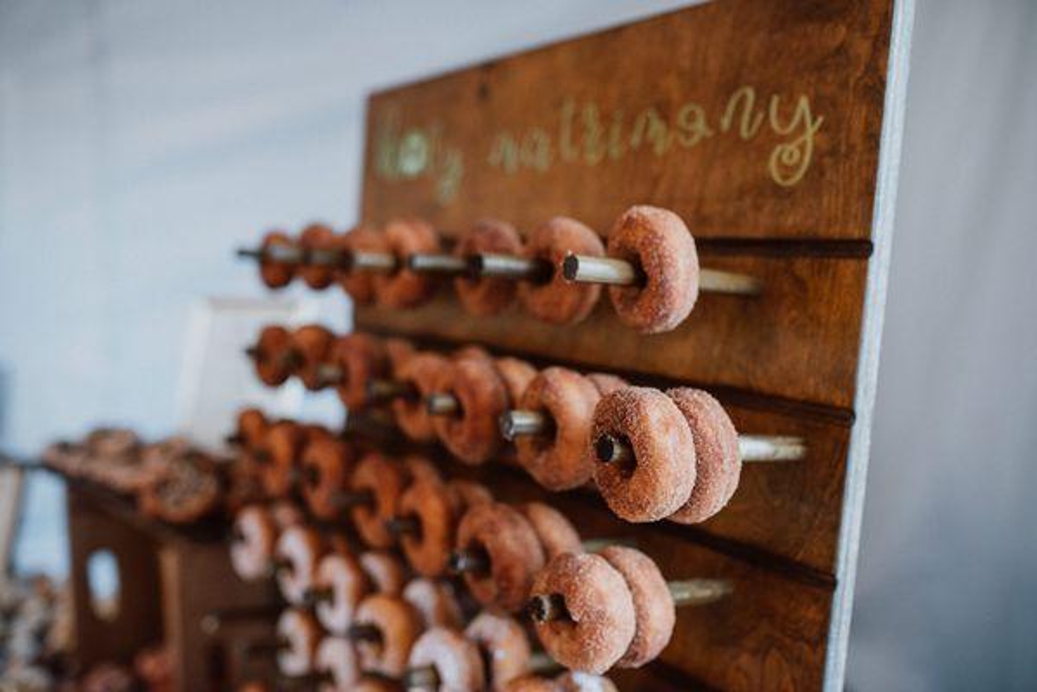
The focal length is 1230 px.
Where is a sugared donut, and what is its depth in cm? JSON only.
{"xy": [650, 454], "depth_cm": 71.9}
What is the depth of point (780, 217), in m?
0.84
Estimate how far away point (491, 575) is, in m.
0.89
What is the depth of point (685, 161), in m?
0.91
